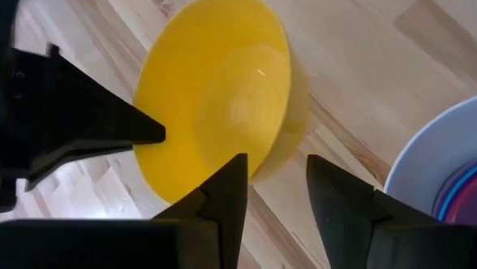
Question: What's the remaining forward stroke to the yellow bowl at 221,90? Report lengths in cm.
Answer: Around 7.8 cm to go.

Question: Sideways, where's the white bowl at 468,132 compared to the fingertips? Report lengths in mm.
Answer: Estimate: 121 mm right.

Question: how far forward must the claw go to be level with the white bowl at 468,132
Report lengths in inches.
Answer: Still 2.1 in.

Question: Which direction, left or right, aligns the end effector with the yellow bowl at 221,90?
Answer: Going by the photo, left.

